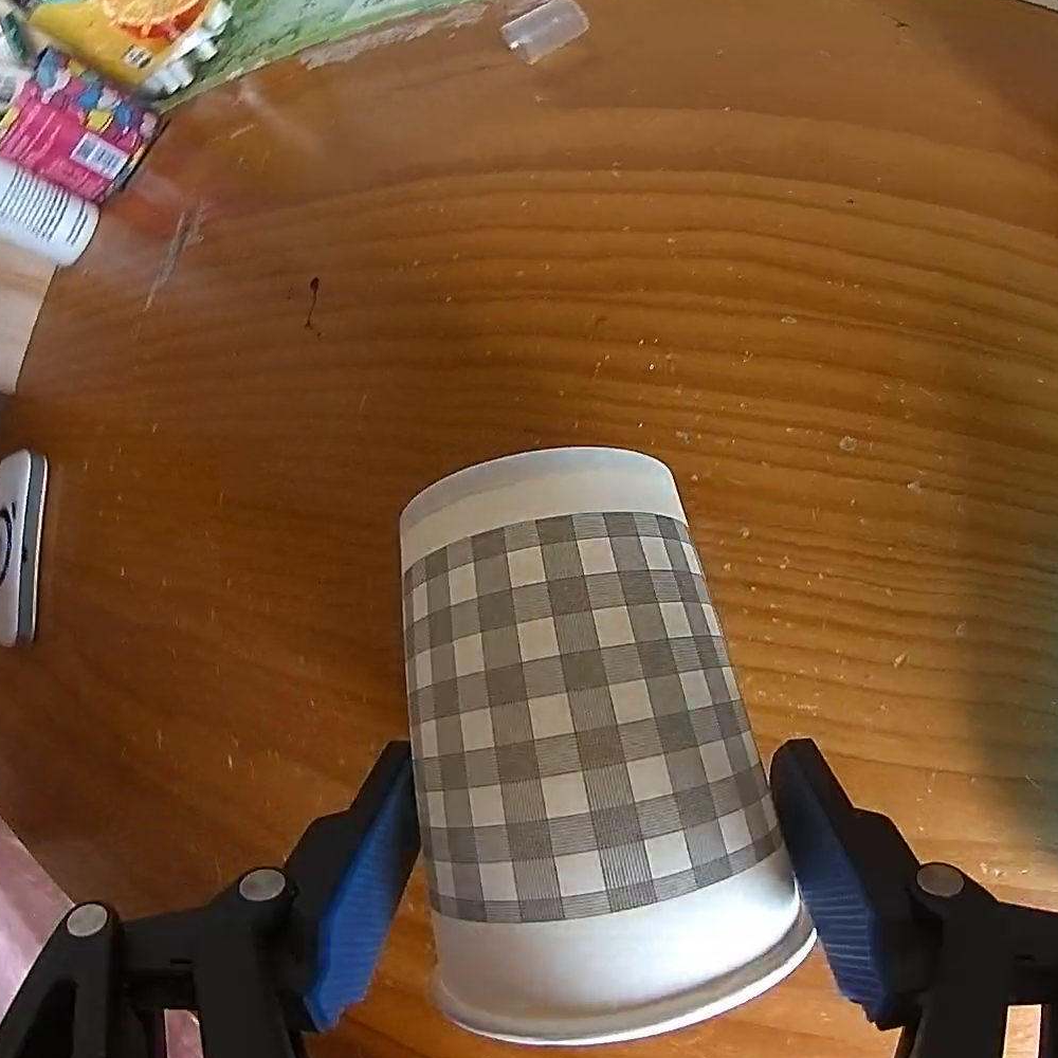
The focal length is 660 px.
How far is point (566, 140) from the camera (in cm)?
16.6
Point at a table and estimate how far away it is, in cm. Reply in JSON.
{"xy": [806, 311], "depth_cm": 14.4}
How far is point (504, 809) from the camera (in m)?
0.08
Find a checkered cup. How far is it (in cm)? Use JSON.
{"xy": [584, 746], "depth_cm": 8.4}
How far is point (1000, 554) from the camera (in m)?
0.13
